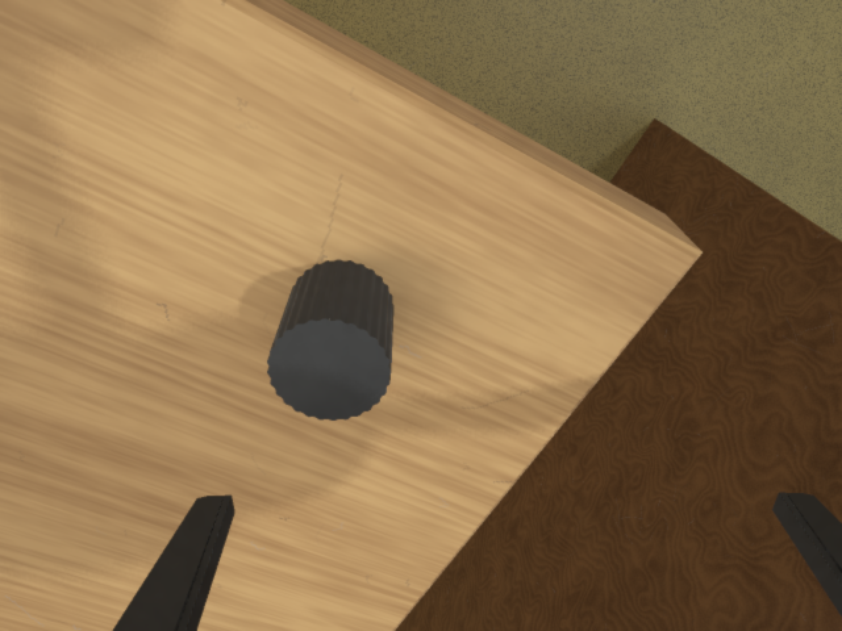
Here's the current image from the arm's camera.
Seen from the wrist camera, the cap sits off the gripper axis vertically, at 2.4 cm up.
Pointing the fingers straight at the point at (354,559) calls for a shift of 3.7 cm left and 7.5 cm down.
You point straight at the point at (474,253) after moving 0.3 cm left and 3.1 cm up.
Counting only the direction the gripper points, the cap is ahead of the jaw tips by 2.0 cm.
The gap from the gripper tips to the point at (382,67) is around 9.6 cm.
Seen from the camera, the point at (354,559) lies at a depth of 20.2 cm.
